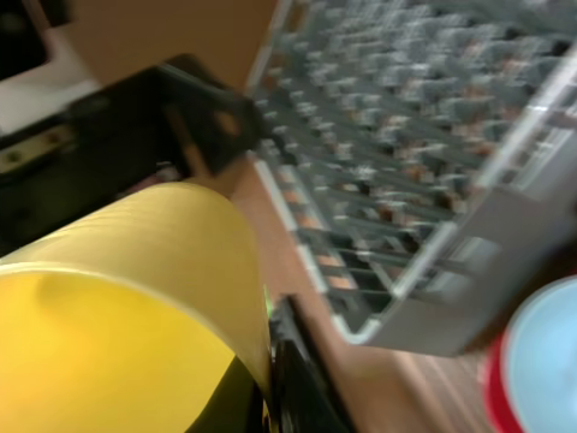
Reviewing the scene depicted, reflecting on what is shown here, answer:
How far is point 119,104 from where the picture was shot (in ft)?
0.628

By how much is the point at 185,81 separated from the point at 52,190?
0.087m

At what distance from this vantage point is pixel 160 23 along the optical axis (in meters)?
0.687

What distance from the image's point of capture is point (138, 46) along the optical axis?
0.695 m

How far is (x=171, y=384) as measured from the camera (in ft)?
0.418

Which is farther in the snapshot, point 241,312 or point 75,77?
point 75,77

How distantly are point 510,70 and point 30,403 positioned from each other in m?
0.389

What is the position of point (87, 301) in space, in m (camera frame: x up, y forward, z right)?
(-0.027, 0.121, -0.064)

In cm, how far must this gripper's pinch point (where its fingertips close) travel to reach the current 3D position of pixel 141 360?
5.7

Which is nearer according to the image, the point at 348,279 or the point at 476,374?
the point at 476,374

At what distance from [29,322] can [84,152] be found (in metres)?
0.111

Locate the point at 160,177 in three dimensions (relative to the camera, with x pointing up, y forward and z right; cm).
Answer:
(2.2, 21.9, -7.3)

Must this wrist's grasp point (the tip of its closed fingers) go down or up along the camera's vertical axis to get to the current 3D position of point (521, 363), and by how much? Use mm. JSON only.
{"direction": "down", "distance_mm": 61}

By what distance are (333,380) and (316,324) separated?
0.262 ft

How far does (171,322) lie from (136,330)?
12mm

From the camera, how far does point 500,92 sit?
0.341 meters

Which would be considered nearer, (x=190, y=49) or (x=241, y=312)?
(x=241, y=312)

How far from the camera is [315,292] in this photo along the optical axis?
55.8 centimetres

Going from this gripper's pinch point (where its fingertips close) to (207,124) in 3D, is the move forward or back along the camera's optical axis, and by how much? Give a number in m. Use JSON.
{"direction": "forward", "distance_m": 0.082}

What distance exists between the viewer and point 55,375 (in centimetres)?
10.7

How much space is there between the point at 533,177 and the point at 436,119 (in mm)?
161

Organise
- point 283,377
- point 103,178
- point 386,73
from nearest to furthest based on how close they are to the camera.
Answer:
1. point 283,377
2. point 103,178
3. point 386,73

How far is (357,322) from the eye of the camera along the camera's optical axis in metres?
0.338

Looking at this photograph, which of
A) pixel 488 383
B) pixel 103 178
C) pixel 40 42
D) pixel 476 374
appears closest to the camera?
pixel 40 42

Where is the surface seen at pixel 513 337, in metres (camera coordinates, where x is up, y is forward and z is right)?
(-0.079, 0.260, 0.146)

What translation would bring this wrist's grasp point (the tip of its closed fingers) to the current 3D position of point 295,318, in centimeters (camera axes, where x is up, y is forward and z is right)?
(-11.3, 47.5, 1.4)

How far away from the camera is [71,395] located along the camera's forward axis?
10.9 cm
